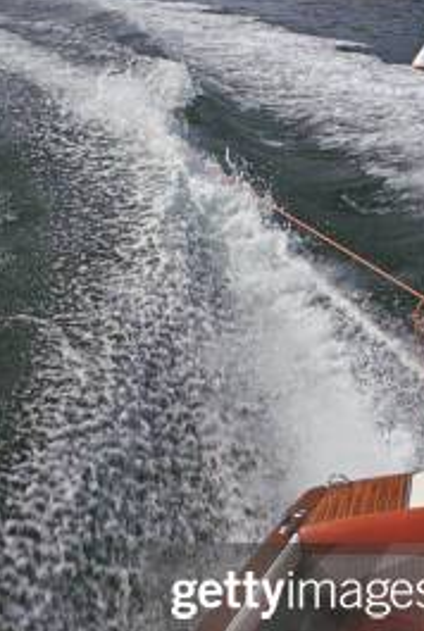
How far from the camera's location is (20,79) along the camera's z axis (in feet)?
34.6

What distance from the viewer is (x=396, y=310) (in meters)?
5.67

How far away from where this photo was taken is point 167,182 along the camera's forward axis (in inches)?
292

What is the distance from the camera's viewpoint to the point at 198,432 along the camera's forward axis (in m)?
4.46

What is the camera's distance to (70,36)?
1316 centimetres

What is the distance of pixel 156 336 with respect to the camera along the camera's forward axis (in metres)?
5.21

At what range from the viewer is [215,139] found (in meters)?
8.62

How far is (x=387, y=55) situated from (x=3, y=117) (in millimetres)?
8654

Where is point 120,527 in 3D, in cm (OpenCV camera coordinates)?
(-41, 96, 374)

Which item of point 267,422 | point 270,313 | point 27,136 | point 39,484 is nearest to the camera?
point 39,484

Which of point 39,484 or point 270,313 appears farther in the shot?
point 270,313

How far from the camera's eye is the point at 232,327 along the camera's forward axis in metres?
5.53

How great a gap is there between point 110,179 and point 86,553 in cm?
454

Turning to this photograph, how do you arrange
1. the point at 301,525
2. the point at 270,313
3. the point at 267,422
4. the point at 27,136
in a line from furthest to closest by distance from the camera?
the point at 27,136, the point at 270,313, the point at 267,422, the point at 301,525

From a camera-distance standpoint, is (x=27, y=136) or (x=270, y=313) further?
(x=27, y=136)

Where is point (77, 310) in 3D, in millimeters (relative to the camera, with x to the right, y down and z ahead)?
(-855, -22, 5429)

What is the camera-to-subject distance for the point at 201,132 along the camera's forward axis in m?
8.72

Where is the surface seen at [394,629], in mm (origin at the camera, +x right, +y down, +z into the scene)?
(645, 1116, 2884)

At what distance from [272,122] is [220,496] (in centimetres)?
642

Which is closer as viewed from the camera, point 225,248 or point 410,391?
point 410,391

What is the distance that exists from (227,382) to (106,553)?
158cm

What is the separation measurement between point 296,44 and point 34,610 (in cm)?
1328

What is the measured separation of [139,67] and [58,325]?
6.55 m
